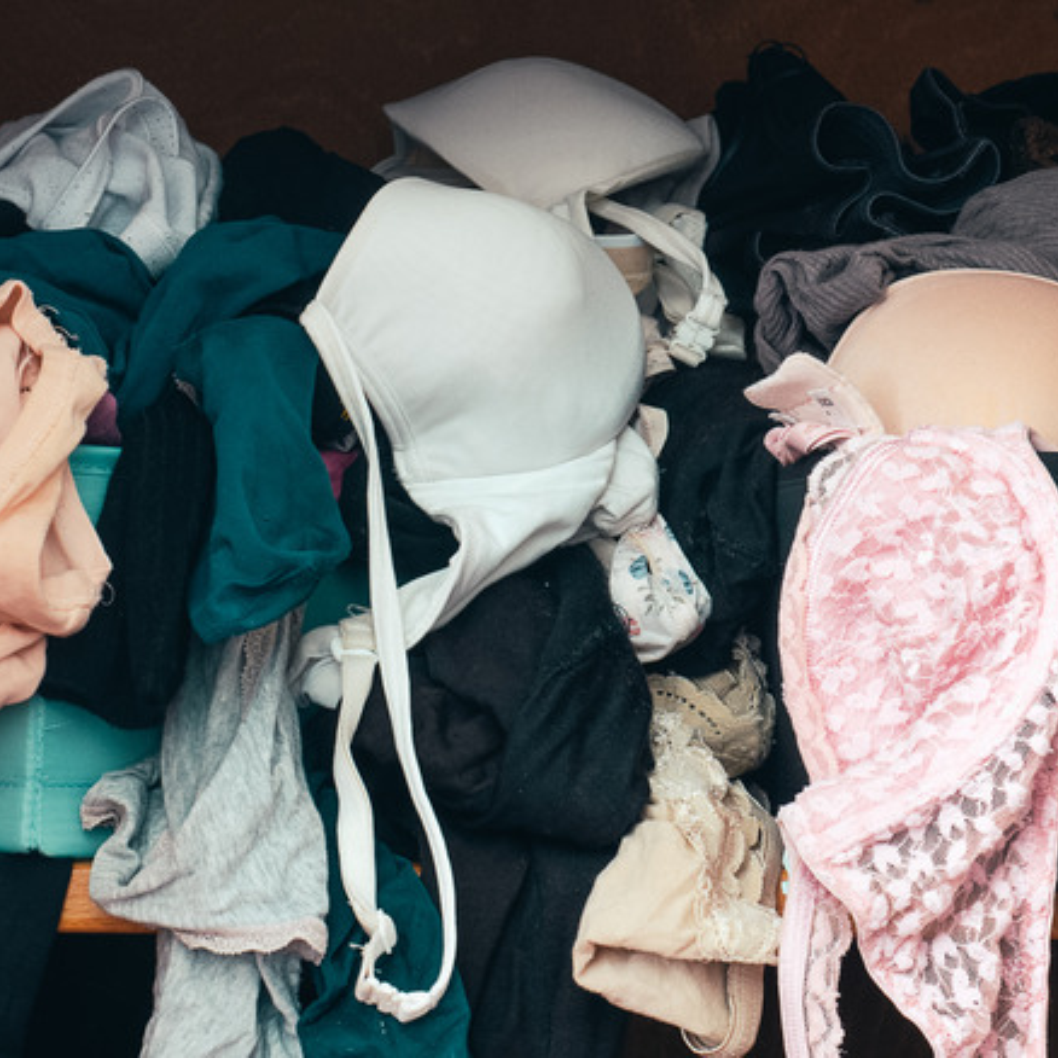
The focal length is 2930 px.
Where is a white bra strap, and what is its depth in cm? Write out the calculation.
Position in the image: (356, 670)
Opposite edges: (322, 312), (399, 1018)
Size in the image = sqrt((399 - 322)^2 + (1018 - 312)^2) = 710 px
True size: about 31.1 cm
Depth = focal length * true size / size in the image = 2930 * 31.1 / 710 = 128.3 cm
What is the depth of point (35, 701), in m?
1.28
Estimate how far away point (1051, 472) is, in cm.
124.9
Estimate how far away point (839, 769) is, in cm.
124.3
